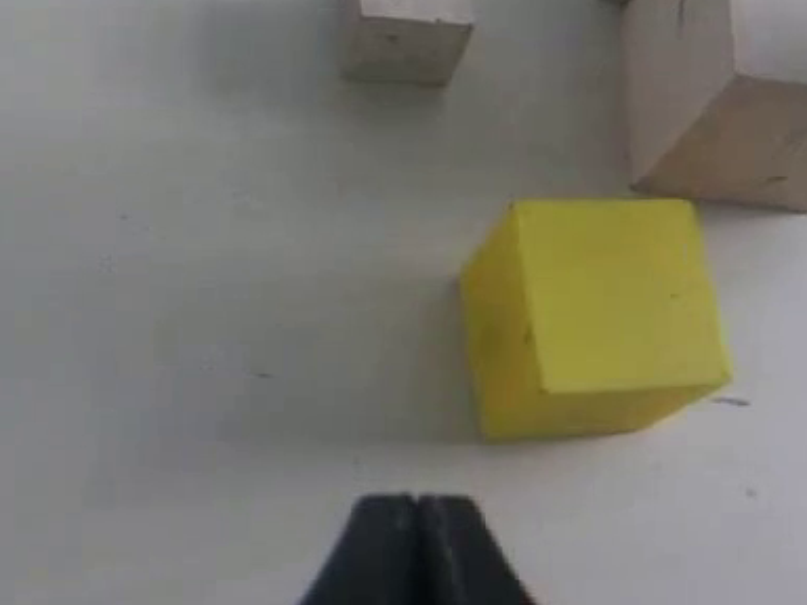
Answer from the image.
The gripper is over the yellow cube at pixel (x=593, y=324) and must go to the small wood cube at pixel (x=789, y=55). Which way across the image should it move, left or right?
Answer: Right.
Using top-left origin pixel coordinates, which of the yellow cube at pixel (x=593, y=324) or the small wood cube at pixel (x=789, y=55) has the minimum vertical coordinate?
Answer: The small wood cube.
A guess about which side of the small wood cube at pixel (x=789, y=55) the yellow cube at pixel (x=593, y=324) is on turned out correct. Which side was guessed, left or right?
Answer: Left.
